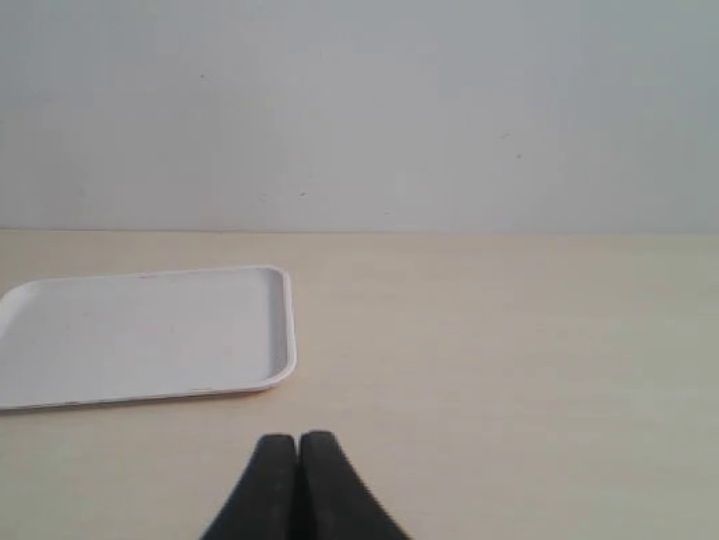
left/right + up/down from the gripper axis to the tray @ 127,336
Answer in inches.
left 5.0 inches; down 5.9 inches

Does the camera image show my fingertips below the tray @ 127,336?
yes

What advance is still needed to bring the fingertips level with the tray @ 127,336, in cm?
40.5 centimeters

